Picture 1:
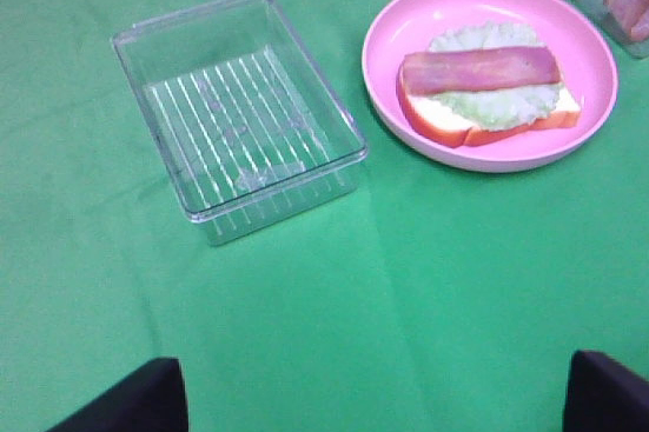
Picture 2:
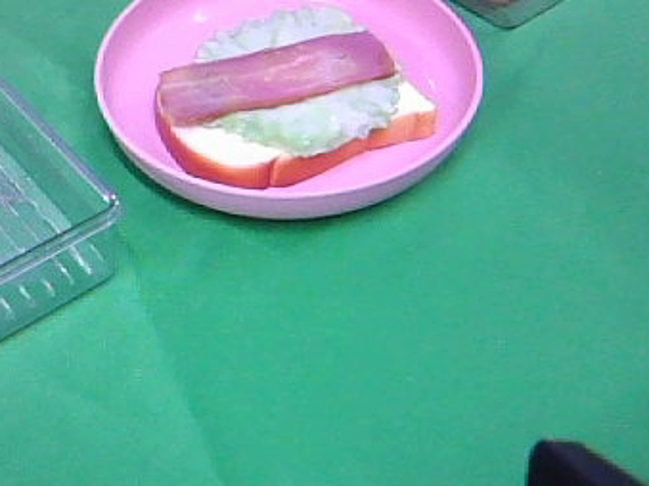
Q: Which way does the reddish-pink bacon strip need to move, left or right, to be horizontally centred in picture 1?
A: left
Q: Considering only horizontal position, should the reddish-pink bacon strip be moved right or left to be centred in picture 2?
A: right
